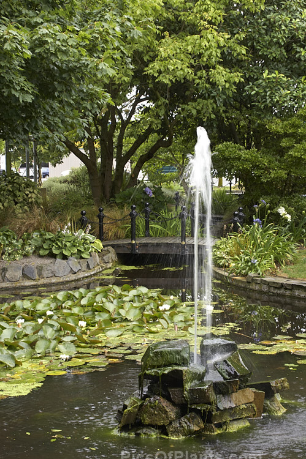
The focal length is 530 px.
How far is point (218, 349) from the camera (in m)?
4.664
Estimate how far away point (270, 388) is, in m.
4.426
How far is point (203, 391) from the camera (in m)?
4.027
